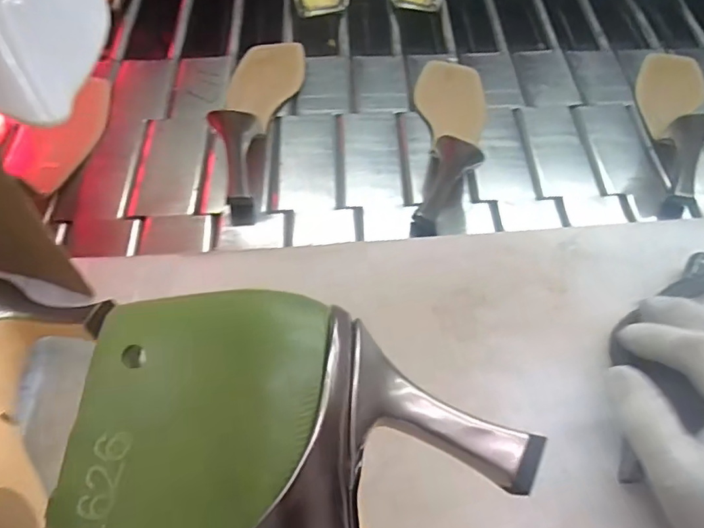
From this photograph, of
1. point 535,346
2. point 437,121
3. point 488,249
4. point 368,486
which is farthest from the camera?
point 437,121

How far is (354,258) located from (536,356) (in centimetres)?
14.8

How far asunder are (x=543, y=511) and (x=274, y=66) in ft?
1.653

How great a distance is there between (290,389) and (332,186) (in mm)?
359

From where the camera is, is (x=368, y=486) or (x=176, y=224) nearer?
(x=368, y=486)

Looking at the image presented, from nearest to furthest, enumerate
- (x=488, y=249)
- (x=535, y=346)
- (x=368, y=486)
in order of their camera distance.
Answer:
(x=368, y=486), (x=535, y=346), (x=488, y=249)

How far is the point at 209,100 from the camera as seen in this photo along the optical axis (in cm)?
56.4

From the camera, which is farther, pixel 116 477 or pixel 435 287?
pixel 435 287

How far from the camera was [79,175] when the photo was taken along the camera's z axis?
51.3cm

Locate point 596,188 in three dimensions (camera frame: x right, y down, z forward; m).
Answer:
(0.240, -0.074, 0.494)

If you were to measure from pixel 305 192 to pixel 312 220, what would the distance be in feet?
0.109

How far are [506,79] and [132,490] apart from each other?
1.856 feet

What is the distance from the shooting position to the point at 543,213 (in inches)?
18.94

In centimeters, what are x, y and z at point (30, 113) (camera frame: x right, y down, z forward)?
(-20.0, -9.5, 35.0)

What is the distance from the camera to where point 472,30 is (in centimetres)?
96.4

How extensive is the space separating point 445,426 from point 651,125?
50.2 cm

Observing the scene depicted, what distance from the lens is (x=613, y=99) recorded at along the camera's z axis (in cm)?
55.9

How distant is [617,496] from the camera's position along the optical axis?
0.301 meters

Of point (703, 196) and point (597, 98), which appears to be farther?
point (597, 98)

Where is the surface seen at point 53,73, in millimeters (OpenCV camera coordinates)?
(-196, -126, 367)

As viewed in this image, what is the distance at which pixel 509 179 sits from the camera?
0.506 m

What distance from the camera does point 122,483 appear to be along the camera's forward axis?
16.4 cm

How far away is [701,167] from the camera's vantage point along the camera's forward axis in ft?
1.639
